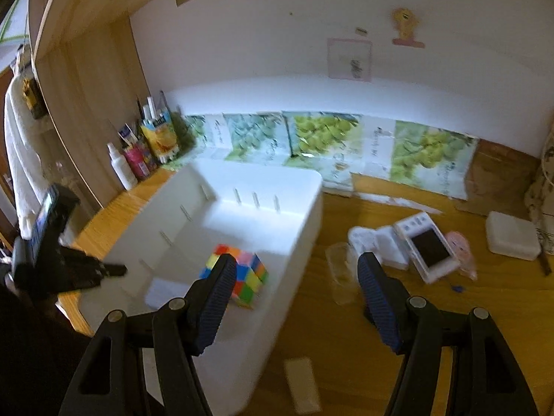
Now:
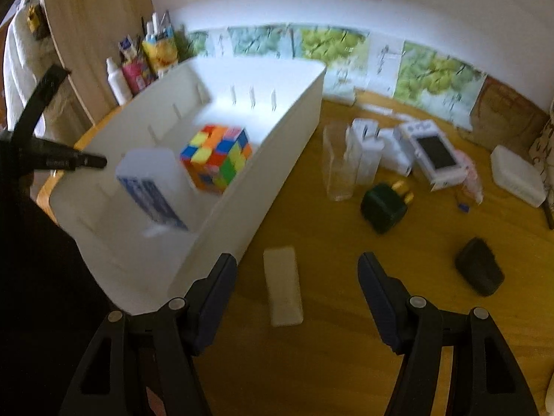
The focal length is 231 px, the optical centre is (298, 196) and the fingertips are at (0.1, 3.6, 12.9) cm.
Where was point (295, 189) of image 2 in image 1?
[305, 298]
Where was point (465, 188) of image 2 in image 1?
[459, 270]
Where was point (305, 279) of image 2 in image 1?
[319, 376]
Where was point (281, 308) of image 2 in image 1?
[303, 403]
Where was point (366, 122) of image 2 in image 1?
[364, 230]
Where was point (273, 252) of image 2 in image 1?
[292, 363]
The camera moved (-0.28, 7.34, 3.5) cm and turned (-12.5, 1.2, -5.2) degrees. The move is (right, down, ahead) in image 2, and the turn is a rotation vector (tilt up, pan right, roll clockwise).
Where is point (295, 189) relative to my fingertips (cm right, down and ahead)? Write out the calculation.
In image 1: (305, 298)
Lens distortion: too large to triangulate
Estimated depth ≈ 25.7 cm
Right of the camera = (x - centre x) · depth / focal length = (295 - 298) · 25.7 / 231 = -0.3 cm
Down from the camera = (y - centre y) · depth / focal length = (189 - 196) · 25.7 / 231 = -0.8 cm
Offset = (right, down, depth) - fingertips = (-0.3, -0.8, 25.7) - (0.1, 3.6, 12.9) = (-0.4, -4.4, 12.8) cm
Is that point where the fingertips would close? no
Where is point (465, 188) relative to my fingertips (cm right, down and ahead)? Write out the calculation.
In image 1: (459, 270)
Lens distortion: too large to triangulate
Estimated depth ≈ 23.9 cm
Right of the camera ≈ 21.3 cm
Down from the camera ≈ -1.0 cm
Offset = (right, down, depth) - fingertips = (21.3, -1.0, 23.9) - (0.1, 3.6, 12.9) = (21.2, -4.6, 11.0) cm
Is that point where the fingertips would close? no
